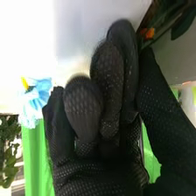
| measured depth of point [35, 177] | 113.0cm |
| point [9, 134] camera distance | 228.6cm |
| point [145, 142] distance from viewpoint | 116.3cm |
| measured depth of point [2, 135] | 219.8cm |
